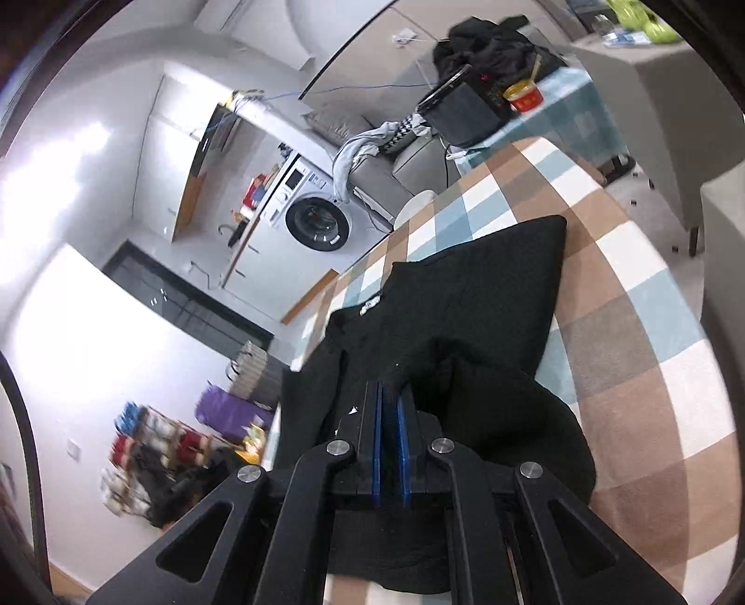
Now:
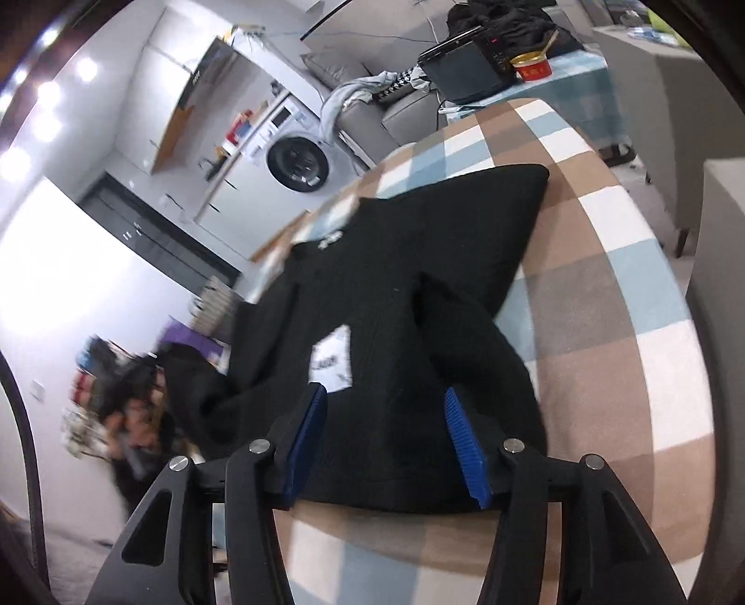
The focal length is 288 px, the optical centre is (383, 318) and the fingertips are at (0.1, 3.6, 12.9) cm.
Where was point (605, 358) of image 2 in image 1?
[635, 388]
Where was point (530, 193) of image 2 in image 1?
[553, 247]
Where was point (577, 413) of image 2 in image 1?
[617, 441]
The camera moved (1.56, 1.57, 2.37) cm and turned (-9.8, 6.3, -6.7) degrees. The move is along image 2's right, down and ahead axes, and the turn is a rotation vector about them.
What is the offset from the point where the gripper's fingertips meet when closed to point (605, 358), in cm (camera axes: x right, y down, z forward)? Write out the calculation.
Same point in image 1: (635, 388)
Lens distortion: too large to triangulate
Estimated depth ~ 11.6 cm
Right of the camera ~ 11.5 cm
Down from the camera ~ 2.0 cm
From the fingertips = (right, down, depth) - fingertips = (11.5, 2.0, 11.6) - (0.1, 3.6, 12.9) = (11.4, -1.6, -1.3) cm
Would closing now pinch that exact spot? no
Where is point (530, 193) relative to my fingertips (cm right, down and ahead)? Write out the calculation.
Same point in image 1: (553, 247)
Lens distortion: too large to triangulate
Estimated depth ~ 18.8 cm
Right of the camera ~ 11.5 cm
Down from the camera ~ -9.8 cm
From the fingertips = (right, down, depth) - fingertips = (11.5, -9.8, 18.8) - (0.1, 3.6, 12.9) = (11.4, -13.4, 5.9) cm
Would closing now pinch that exact spot? no
